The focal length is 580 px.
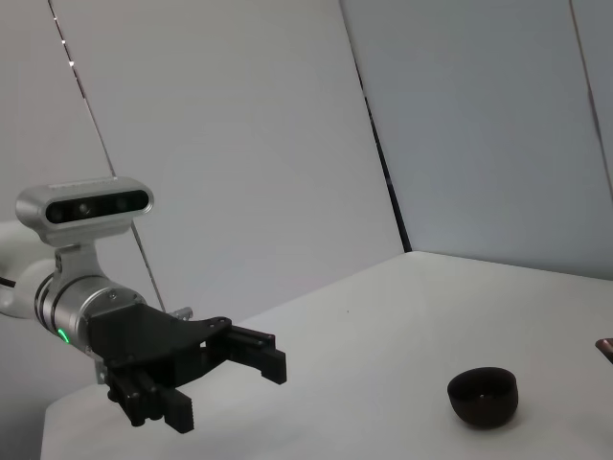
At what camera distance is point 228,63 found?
0.832 meters

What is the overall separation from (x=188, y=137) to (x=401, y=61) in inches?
12.52

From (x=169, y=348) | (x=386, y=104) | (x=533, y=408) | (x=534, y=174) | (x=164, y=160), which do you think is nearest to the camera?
(x=169, y=348)

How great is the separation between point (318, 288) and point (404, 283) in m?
0.158

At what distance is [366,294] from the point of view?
0.824 m

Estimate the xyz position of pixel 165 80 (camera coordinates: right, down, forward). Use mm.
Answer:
(-202, -206, 800)

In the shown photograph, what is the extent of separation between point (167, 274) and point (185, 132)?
20.2 cm

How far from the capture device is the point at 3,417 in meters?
0.748

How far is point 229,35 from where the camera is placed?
2.719 feet

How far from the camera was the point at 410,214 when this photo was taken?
0.945 m

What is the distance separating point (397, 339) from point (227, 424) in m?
0.202

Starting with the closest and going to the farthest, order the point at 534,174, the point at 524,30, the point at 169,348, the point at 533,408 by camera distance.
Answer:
1. the point at 169,348
2. the point at 533,408
3. the point at 524,30
4. the point at 534,174

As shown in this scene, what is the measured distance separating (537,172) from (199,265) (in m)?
0.472

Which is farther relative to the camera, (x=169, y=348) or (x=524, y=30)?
(x=524, y=30)

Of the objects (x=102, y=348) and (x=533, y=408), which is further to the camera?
(x=533, y=408)

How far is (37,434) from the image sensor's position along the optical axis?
754mm

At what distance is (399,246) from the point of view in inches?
38.50

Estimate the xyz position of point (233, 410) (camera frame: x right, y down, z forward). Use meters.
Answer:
(-0.080, 0.180, 0.584)

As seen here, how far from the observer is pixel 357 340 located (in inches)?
26.22

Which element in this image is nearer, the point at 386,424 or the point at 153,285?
the point at 386,424

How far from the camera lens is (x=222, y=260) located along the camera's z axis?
2.810ft

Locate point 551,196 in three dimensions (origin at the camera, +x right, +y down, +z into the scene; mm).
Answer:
(273, -39, 671)

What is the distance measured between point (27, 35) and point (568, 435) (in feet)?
2.400
